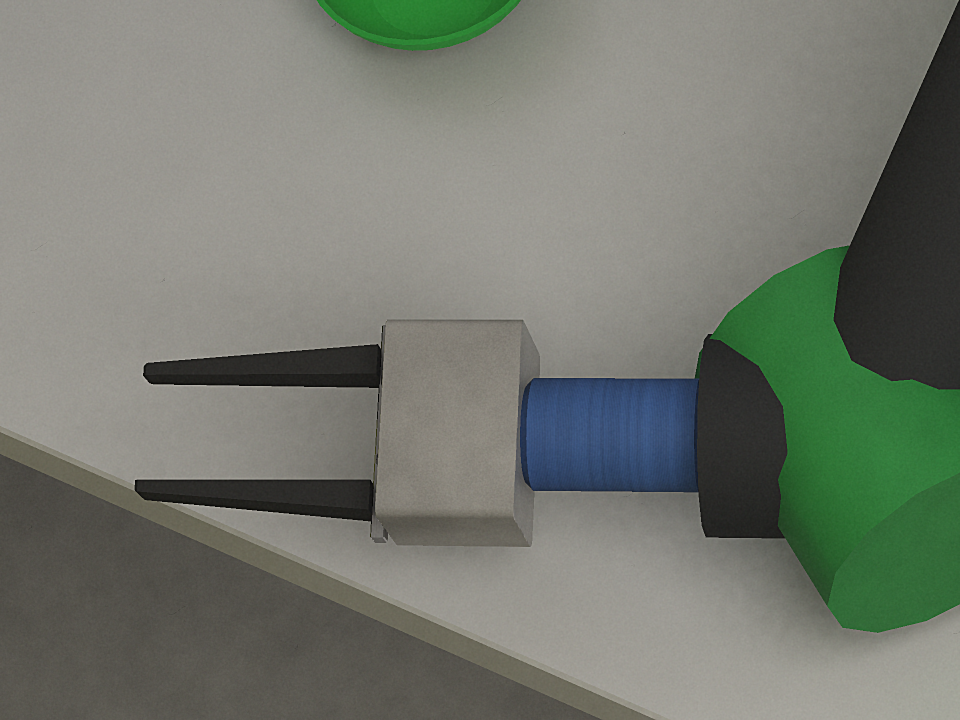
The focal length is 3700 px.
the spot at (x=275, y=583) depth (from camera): 7.9 ft
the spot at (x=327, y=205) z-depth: 5.6 ft
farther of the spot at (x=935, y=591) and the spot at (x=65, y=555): the spot at (x=65, y=555)
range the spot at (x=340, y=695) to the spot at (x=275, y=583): 0.3 ft
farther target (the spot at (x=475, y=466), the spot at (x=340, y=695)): the spot at (x=340, y=695)
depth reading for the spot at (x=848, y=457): 4.8 ft
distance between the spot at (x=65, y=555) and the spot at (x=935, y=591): 3.4 ft
